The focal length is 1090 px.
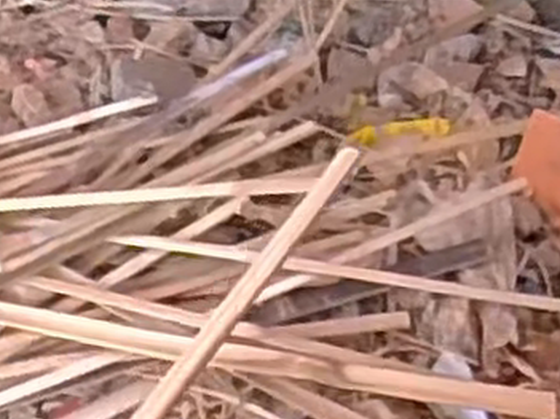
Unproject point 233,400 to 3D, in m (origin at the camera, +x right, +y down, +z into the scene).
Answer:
(-0.041, 0.169, 0.955)

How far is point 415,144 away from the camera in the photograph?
3.842 ft

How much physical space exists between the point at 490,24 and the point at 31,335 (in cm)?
69.3

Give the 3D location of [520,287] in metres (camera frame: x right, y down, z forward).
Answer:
(0.221, 0.072, 1.000)

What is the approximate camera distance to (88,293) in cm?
98.8

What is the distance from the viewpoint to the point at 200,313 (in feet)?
3.27

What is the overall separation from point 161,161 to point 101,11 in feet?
1.06

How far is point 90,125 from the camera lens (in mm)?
1184

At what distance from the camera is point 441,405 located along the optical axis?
37.48 inches

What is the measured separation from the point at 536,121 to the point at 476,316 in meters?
0.25

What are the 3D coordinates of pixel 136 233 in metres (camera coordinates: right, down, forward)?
(-0.135, 0.023, 1.021)

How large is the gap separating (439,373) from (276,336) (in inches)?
5.63

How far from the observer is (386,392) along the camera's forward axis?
0.92 metres

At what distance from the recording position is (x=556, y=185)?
1.09 m

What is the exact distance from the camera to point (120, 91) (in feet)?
3.94

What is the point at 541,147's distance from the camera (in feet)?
3.61
